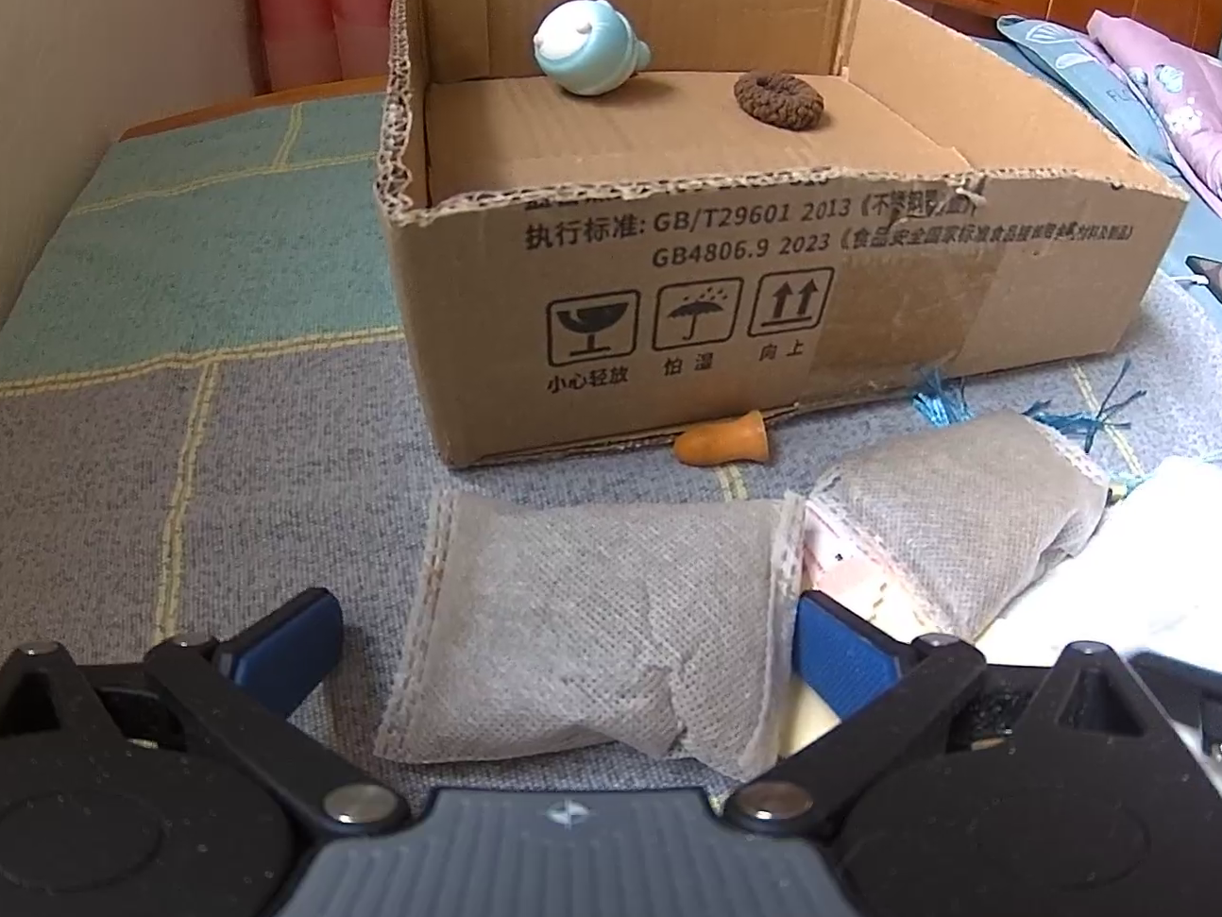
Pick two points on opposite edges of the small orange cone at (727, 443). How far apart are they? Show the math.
Real span ≈ 2.5 cm
Endpoints: (675, 455), (768, 434)
Span in the image = √((768 − 675)² + (455 − 434)²) = 95 px
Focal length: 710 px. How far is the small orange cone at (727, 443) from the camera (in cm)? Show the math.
Distance from the camera = focal length × real span ÷ span in the image = 710 × 2.5 ÷ 95 = 18.7 cm
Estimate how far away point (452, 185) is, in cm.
24.6
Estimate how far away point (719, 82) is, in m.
0.33
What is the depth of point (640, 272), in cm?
14.2
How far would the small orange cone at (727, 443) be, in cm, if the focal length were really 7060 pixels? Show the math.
Distance from the camera = focal length × real span ÷ span in the image = 7060 × 2.5 ÷ 95 = 185.8 cm
